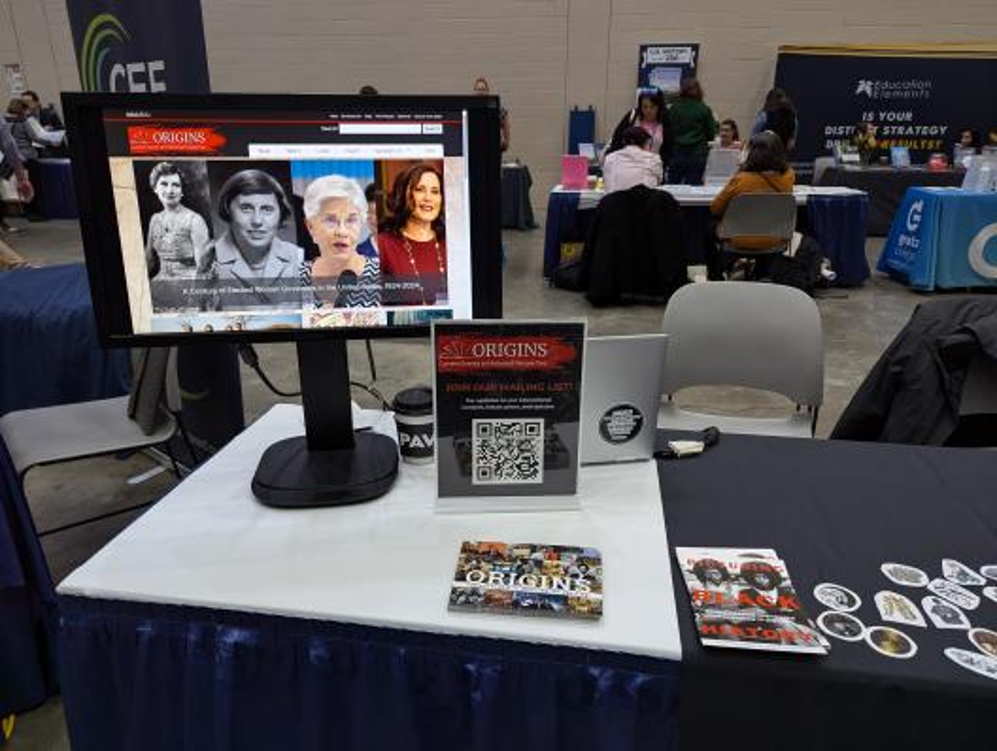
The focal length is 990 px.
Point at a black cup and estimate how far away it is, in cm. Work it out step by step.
Pixel: (414, 423)
Opposite edges: (412, 387), (418, 463)
Apparent size = √((418 - 412)² + (463 - 387)²) = 76 px
True size ≈ 11.5 cm
Depth = focal length · true size / apparent size = 990 · 11.5 / 76 = 149.8 cm
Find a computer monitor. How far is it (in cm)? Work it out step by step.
Pixel: (289, 240)
Opposite edges: (74, 180), (501, 297)
Apparent size = √((501 - 74)² + (297 - 180)²) = 443 px
True size ≈ 61.0 cm
Depth = focal length · true size / apparent size = 990 · 61.0 / 443 = 136.3 cm
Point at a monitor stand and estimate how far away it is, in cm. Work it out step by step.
Pixel: (325, 442)
Opposite edges: (321, 504), (333, 340)
Apparent size = √((333 - 321)² + (504 - 340)²) = 164 px
True size ≈ 24.8 cm
Depth = focal length · true size / apparent size = 990 · 24.8 / 164 = 149.7 cm
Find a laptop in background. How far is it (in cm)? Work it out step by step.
Pixel: (620, 397)
Opposite edges: (607, 463), (631, 336)
Apparent size = √((631 - 607)² + (463 - 336)²) = 129 px
True size ≈ 19.1 cm
Depth = focal length · true size / apparent size = 990 · 19.1 / 129 = 146.6 cm
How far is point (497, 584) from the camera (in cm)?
123.1
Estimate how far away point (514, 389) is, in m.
1.351
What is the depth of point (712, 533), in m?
1.350
